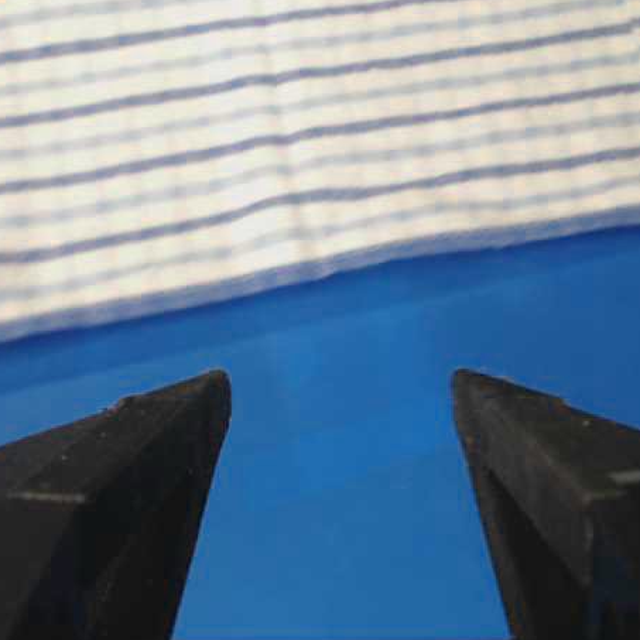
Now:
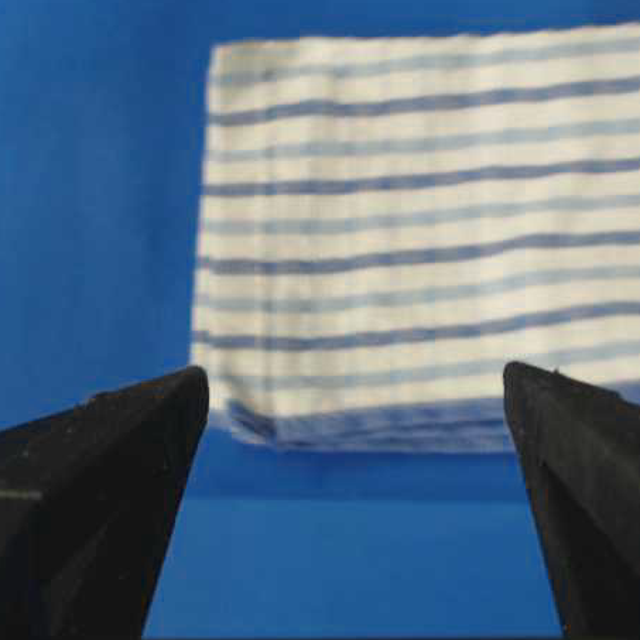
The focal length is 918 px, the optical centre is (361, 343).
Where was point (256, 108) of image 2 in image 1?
out of view
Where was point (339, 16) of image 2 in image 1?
out of view
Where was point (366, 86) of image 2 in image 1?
out of view
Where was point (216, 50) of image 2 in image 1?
out of view
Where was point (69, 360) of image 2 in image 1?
out of view
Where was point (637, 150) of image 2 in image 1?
[71, 71]
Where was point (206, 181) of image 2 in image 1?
out of view
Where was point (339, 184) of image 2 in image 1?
out of view
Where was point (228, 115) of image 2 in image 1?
out of view
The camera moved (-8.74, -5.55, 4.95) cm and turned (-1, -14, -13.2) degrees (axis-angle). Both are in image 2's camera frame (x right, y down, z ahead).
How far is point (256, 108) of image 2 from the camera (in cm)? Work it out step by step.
In image 1: out of view, so can't triangulate
Estimated depth ≈ 31.4 cm
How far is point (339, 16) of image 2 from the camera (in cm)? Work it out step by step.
In image 1: out of view, so can't triangulate
Estimated depth ≈ 33.1 cm
